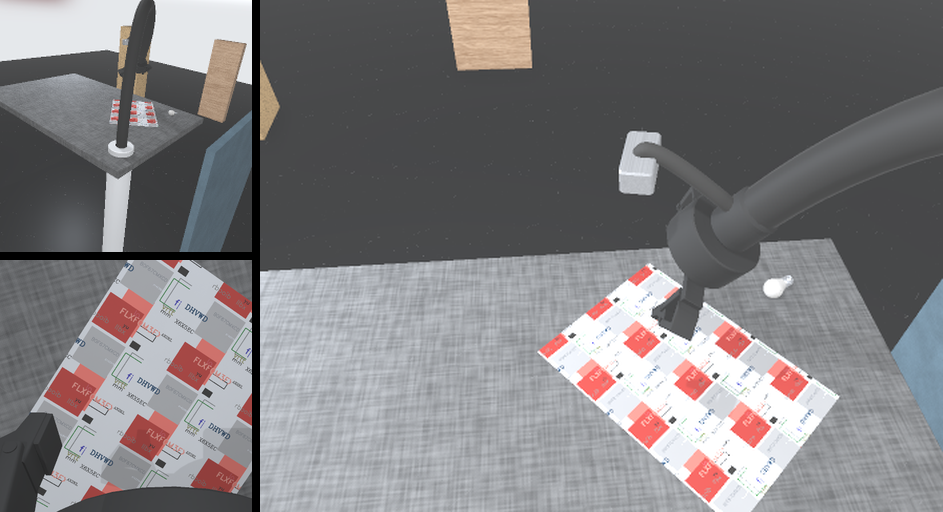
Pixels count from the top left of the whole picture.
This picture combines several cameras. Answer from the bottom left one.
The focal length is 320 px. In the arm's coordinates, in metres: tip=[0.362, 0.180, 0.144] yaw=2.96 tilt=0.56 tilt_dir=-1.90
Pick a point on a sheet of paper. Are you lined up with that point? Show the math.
Sheet of paper: pixel (171, 384)
Spot straight below the gripper: (160, 383)
Error right in the image ~ 0.010 m
Error up in the image ~ -0.001 m
Image right, in the arm's axes = (cos(yaw), sin(yaw)) = (cos(2.96), sin(2.96)) = (-0.984, 0.181)
Image up, in the arm's axes = (-sin(yaw), cos(yaw)) = (-0.181, -0.984)
Move = error right * image right + error up * image up = 0.010 * (-0.984, 0.181) + (-0.001) * (-0.181, -0.984) = (-0.010, 0.003) m
Target = tip + move = (0.362, 0.180) + (-0.010, 0.003) = (0.352, 0.183) m
Length of the move = sqrt((-0.010)**2 + 0.003**2) = 0.010 m
Lined up (within 0.02 m)? 0.010 < 0.02, so yes
